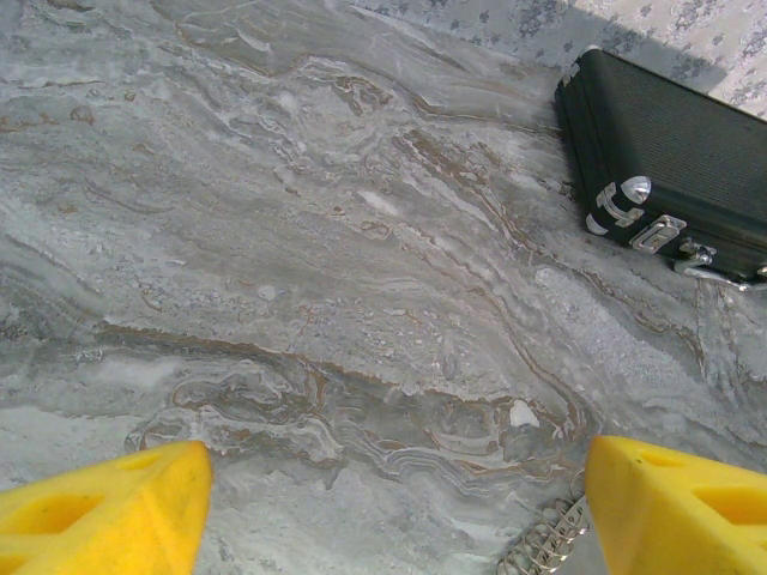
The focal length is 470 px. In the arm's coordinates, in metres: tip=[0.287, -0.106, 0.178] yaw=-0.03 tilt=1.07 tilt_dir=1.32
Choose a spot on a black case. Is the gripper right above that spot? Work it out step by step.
Black case: at (677, 168)
Where the gripper would land: (270, 538)
Error right in the picture: about 0.288 m
Error up in the picture: about 0.278 m
Picture right, in the arm's axes = (cos(yaw), sin(yaw)) = (cos(-0.03), sin(-0.03)) = (1.000, -0.030)
Picture up, in the arm's axes = (-sin(yaw), cos(yaw)) = (0.030, 1.000)
Move = error right * picture right + error up * picture up = 0.288 * (1.000, -0.030) + 0.278 * (0.030, 1.000) = (0.296, 0.269) m
Target = tip + move = (0.287, -0.106) + (0.296, 0.269) = (0.583, 0.163) m
Length of the move = sqrt(0.296^2 + 0.269^2) = 0.400 m
Lined up (within 0.02 m)? 0.400 >= 0.02, so no
